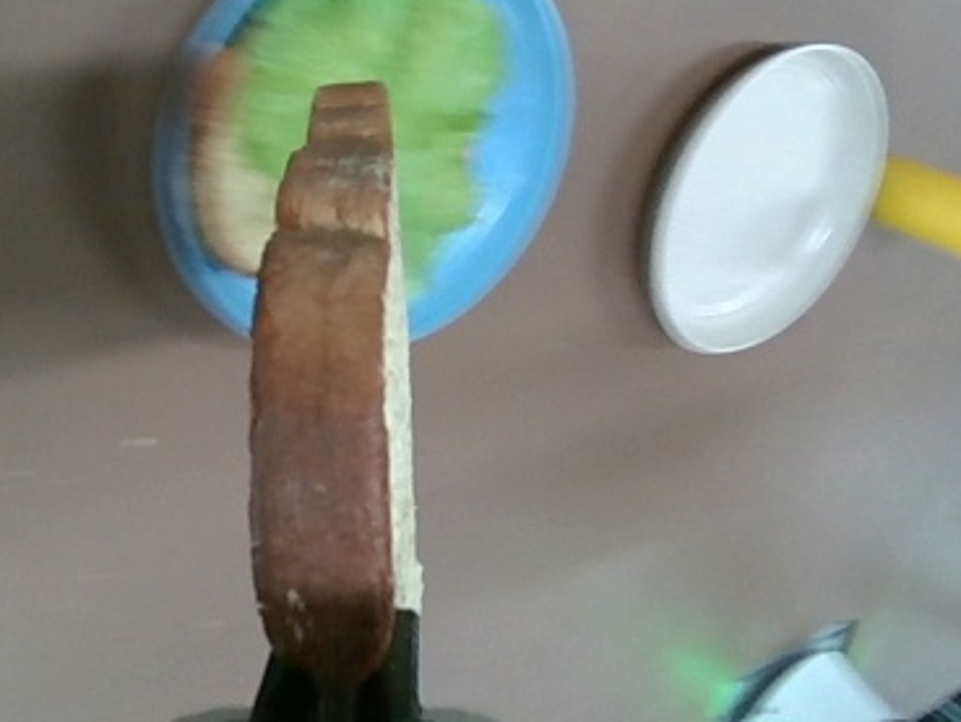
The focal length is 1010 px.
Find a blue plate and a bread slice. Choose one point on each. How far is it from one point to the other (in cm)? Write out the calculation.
Blue plate: pixel (519, 155), depth: about 48.1 cm
Bread slice: pixel (334, 561), depth: about 12.9 cm
Difference in the image plane: about 11.5 cm
Depth difference = 48.1 - 12.9 = 35.2 cm
Distance = sqrt(difference in the image plane^2 + depth difference^2) = sqrt(11.5^2 + 35.2^2) = 37.0 cm
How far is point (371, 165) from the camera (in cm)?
16.4
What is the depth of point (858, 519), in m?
0.886
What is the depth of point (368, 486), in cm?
12.9
